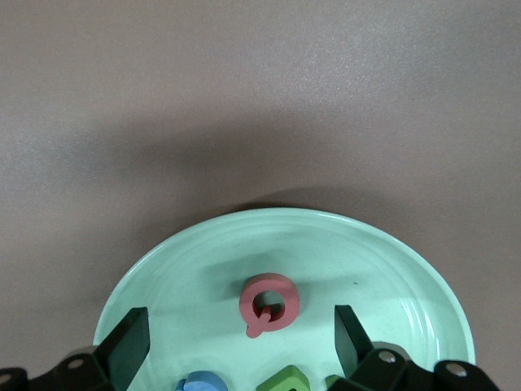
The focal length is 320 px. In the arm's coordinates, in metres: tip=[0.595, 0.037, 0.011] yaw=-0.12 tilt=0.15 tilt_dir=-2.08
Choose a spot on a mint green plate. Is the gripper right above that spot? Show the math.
Mint green plate: at (339, 260)
Spot straight below the gripper: (242, 304)
Offset right in the image ≈ 0.051 m
Offset up in the image ≈ 0.024 m
Image right, in the arm's axes = (cos(yaw), sin(yaw)) = (cos(-0.12), sin(-0.12)) = (0.993, -0.120)
Image up, in the arm's axes = (-sin(yaw), cos(yaw)) = (0.120, 0.993)
Move = offset right × image right + offset up × image up = 0.051 × (0.993, -0.120) + 0.024 × (0.120, 0.993) = (0.054, 0.018) m
Target = tip + move = (0.595, 0.037) + (0.054, 0.018) = (0.649, 0.055) m
Length of the move = √(0.054² + 0.018²) = 0.057 m
Lined up (within 0.02 m)? 0.057 ≥ 0.02, so no
